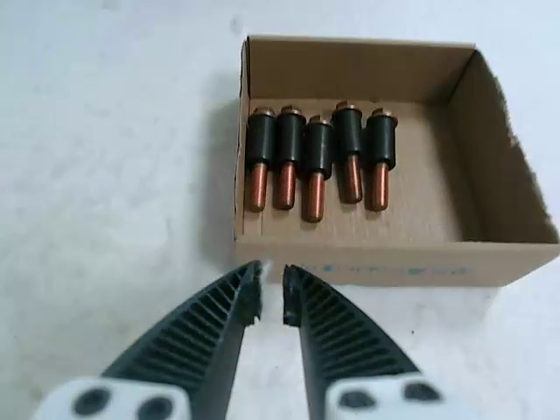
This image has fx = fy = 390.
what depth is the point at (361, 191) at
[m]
0.254 m
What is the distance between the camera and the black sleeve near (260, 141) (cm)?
25.1 cm
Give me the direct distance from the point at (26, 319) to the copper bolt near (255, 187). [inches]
5.5 in
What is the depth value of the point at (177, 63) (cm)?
31.3 cm
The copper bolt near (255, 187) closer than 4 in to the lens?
nope
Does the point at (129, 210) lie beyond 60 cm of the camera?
nope
